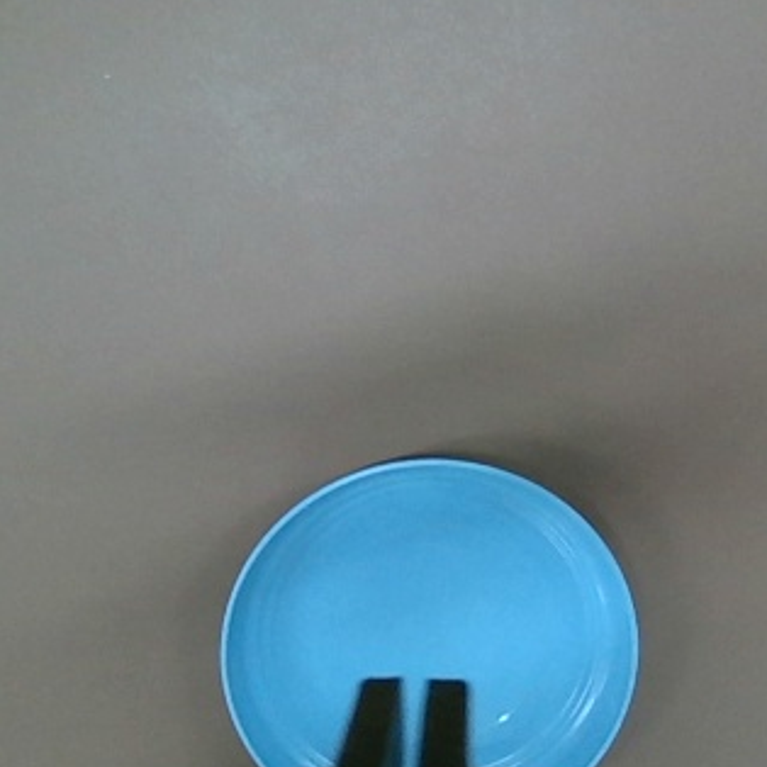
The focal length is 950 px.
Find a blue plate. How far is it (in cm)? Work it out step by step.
Location: (429, 600)
Endpoints: (224, 700), (627, 586)
Apparent size = √((627 − 224)² + (700 − 586)²) = 419 px
Actual size ≈ 19.7 cm
Depth = focal length × actual size / apparent size = 950 × 19.7 / 419 = 44.7 cm
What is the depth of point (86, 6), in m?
0.406
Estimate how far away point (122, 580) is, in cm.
45.5
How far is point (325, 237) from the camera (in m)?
0.432
